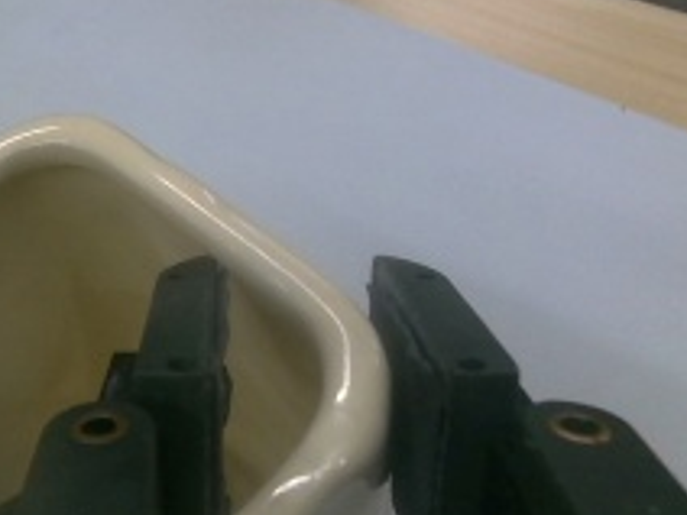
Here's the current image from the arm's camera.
**Question:** Work out whether the spot at pixel (14, 438) or the spot at pixel (377, 105) is the more distant one.
**Answer:** the spot at pixel (377, 105)

**Question:** What is the distance between the cup wall seen at (37, 383) and the spot at pixel (234, 98), measured point to point? Say it as you would aloud.
**Answer:** twenty centimetres

**Question:** How far off is the cup wall seen at (37, 383) from whoever took this picture? Say it as you would aloud.
**Answer:** fourteen centimetres

**Question:** Compute the depth of the spot at pixel (332, 92) in camera coordinates. Say it as you would aloud.
**Answer:** thirty-one centimetres

